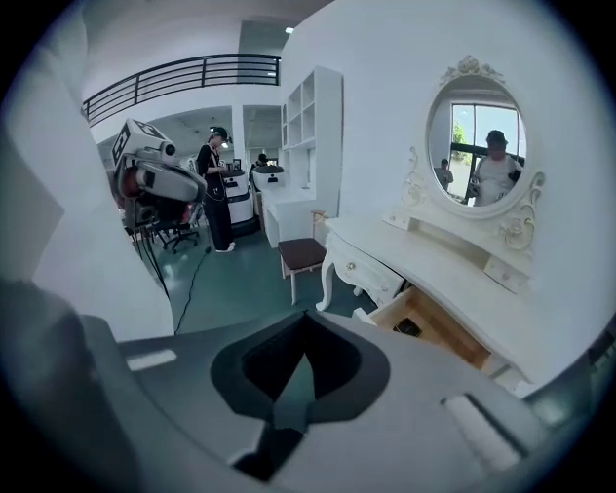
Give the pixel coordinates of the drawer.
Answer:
(439,331)

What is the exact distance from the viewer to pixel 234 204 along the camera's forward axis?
6.296ft

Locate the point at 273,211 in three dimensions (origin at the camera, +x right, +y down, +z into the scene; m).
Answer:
(-0.285, -0.285, 1.175)

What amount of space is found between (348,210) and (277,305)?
0.974 meters

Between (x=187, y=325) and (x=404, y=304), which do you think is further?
(x=187, y=325)

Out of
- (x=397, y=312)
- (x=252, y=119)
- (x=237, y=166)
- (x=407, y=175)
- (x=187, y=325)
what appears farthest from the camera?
(x=252, y=119)

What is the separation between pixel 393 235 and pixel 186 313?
1549 millimetres

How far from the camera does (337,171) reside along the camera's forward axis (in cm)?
114.2

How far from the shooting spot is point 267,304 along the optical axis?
1.116 meters

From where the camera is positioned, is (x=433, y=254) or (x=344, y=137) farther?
(x=344, y=137)

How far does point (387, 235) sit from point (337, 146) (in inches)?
34.77

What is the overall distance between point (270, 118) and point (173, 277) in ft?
11.294

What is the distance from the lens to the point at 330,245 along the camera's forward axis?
0.696m

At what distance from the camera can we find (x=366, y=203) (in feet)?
3.178

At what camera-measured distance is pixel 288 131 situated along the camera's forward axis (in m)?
1.289

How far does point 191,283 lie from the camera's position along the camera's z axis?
4.091ft

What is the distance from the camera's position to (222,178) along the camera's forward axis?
5.264ft

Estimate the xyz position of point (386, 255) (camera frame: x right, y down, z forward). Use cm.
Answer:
(26.5, 3.2, 46.2)
